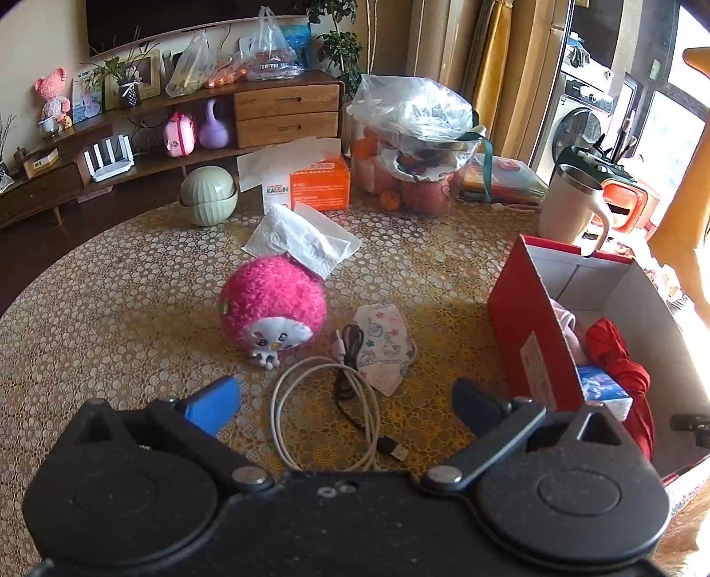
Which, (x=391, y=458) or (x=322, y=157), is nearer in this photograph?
(x=391, y=458)

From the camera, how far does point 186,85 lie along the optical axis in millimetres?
1083

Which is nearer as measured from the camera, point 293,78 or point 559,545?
point 559,545

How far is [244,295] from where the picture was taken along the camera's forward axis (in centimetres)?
26.3

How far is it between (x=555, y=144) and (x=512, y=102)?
0.441 metres

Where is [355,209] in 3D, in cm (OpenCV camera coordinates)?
(1.0, -14.7, 51.1)

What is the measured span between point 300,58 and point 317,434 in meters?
1.781

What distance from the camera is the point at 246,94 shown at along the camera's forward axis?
4.015 ft

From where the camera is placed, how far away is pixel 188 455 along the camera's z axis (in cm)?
6.7

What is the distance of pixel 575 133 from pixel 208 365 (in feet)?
7.282

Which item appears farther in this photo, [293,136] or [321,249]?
[293,136]

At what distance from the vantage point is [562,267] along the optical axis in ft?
1.081

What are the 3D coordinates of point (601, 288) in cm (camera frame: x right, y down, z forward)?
(33.8, -1.8, 34.8)

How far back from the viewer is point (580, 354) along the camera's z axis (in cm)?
28.3

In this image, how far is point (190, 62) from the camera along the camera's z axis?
1.027m

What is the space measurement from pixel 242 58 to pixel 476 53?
3.745 feet

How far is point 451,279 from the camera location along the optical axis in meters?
0.418

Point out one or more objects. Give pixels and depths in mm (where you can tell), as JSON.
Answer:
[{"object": "crumpled tissue", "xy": [306, 240], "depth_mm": 429}, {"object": "white mug", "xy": [572, 209], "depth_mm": 424}, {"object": "orange tissue box", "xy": [319, 182], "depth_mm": 457}, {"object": "coiled white cable", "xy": [280, 400]}, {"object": "printed face mask", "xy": [386, 346], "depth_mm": 337}, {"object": "pink plush toy", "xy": [273, 306], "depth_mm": 268}]
